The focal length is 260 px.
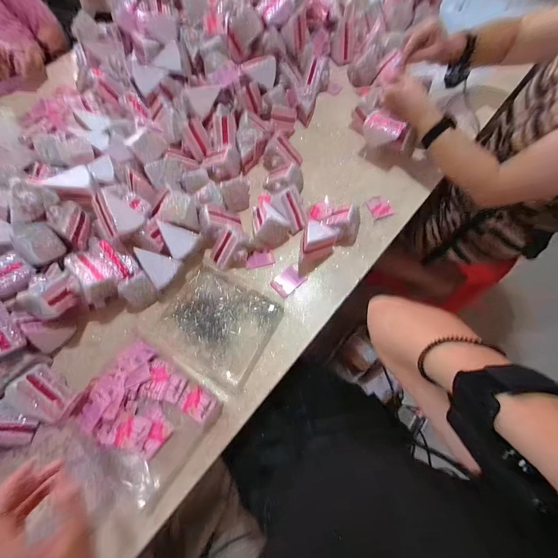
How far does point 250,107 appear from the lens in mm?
653

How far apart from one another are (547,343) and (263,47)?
1528 mm

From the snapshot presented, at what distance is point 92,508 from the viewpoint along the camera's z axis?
0.394m

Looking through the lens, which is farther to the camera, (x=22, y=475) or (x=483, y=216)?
(x=483, y=216)

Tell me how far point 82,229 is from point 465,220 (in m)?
0.889

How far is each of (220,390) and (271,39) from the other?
81.5 centimetres

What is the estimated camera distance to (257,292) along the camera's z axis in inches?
20.26

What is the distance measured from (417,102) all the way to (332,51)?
409 millimetres

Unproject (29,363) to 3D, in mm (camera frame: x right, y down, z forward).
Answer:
(-420, 143, 443)

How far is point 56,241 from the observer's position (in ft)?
1.563

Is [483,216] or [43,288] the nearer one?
[43,288]

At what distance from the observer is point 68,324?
1.591 feet

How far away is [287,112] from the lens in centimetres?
65.2

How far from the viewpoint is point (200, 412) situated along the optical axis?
43.1 cm

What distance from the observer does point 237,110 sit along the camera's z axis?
64.8cm

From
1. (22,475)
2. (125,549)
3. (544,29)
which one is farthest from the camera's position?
(544,29)

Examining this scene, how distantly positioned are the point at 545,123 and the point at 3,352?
3.297 ft

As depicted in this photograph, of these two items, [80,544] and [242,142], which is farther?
[242,142]

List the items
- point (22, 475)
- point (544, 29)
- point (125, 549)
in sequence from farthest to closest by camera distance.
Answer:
point (544, 29), point (125, 549), point (22, 475)

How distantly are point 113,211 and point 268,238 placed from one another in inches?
11.08

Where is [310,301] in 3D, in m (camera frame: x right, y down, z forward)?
(0.063, 0.045, 0.521)

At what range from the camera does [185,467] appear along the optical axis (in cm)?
41.2

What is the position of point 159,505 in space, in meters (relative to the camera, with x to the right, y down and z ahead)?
(-0.178, 0.336, 0.391)
